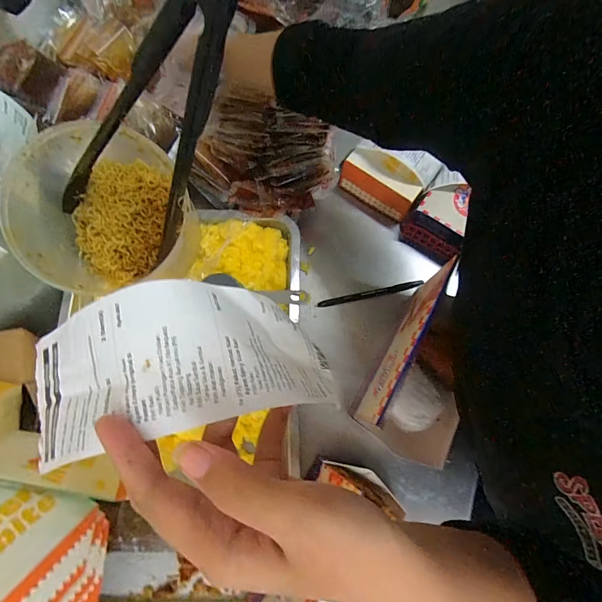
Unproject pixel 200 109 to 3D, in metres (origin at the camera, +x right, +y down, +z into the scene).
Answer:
(-0.079, -0.151, 0.272)

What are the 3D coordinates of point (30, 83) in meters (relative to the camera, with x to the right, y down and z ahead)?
(-0.430, -0.345, 0.550)

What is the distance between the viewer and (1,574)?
245mm

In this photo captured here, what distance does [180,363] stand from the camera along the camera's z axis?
0.557ft

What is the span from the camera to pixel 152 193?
40.4cm

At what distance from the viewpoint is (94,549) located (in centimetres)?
29.5

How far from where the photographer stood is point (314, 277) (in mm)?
490

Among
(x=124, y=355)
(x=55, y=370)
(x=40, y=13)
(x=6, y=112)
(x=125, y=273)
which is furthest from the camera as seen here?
(x=40, y=13)

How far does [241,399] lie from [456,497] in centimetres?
37.2

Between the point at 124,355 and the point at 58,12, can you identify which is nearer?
the point at 124,355

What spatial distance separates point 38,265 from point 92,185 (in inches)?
4.44

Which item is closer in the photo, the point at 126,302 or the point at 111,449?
the point at 111,449

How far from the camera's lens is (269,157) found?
1.556 feet

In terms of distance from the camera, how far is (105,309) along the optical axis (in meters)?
0.184

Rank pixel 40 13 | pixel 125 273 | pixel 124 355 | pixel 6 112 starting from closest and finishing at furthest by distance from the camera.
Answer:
1. pixel 124 355
2. pixel 6 112
3. pixel 125 273
4. pixel 40 13

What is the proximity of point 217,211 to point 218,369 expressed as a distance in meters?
0.336

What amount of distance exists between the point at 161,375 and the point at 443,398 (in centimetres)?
34.6

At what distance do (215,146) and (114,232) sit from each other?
172 mm

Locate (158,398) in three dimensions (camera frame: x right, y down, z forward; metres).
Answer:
(-0.068, 0.046, 0.165)

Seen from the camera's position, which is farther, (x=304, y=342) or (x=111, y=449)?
(x=304, y=342)

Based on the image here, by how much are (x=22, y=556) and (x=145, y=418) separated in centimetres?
21.3

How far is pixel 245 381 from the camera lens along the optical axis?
0.569 ft

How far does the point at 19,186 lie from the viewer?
0.335 meters
